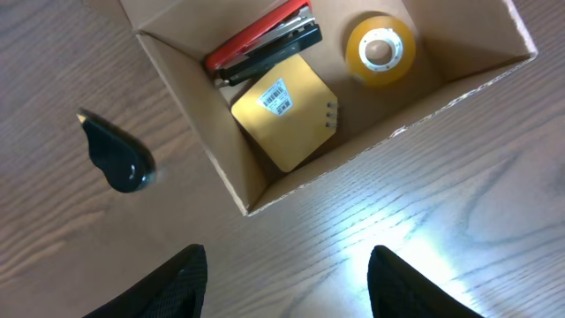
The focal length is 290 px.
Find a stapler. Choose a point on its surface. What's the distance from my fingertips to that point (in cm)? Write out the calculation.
Where the fingertips would meet: pixel (281, 261), depth ≈ 9.5 cm
Stapler: pixel (285, 32), depth ≈ 24.0 cm
Forward = object depth − fingertip depth = 24.0 − 9.5 = 14.5 cm
Right of the fingertips ≈ 0.2 cm
Down from the fingertips ≈ -14.1 cm
Distance = √(forward² + right² + down²) = √(14.5² + 0.2² + (-14.1)²) = 20.2 cm
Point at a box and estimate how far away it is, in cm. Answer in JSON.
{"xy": [475, 43], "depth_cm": 19.1}
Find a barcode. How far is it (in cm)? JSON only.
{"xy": [281, 109], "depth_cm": 25.5}
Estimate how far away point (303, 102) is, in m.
0.252
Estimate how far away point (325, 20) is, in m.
0.256
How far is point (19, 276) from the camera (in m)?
0.322
